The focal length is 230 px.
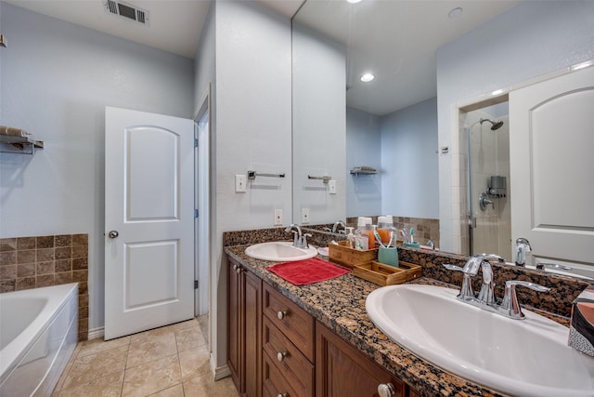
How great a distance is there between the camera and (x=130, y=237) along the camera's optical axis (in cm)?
204

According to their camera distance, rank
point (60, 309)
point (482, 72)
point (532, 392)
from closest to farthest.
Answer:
point (532, 392)
point (482, 72)
point (60, 309)

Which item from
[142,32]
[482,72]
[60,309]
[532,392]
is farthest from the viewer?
[142,32]

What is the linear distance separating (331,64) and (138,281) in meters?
2.42

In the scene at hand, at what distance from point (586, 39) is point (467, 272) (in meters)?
0.74

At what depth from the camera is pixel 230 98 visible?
1583 mm

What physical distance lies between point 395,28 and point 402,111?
0.53m

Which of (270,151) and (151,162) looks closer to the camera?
(270,151)

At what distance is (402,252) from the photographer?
43.2 inches

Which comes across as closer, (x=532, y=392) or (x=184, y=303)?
(x=532, y=392)

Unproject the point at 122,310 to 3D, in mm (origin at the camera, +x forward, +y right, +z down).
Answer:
(2016, -1512, 976)

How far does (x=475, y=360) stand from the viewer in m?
0.64

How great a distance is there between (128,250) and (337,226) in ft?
6.00

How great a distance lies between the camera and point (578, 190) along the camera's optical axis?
66cm

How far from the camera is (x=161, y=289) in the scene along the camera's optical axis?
216 cm

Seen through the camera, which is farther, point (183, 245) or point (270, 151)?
point (183, 245)

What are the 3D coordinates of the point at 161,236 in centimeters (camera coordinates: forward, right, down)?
(216, -126, 35)

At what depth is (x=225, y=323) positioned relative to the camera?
159 centimetres

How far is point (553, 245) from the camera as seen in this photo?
72cm

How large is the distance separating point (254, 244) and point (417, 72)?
1400 millimetres

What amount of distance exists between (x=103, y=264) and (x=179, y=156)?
3.80 feet

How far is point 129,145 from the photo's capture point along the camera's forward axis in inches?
80.4

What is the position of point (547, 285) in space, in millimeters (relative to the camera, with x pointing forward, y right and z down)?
(678, 731, 255)
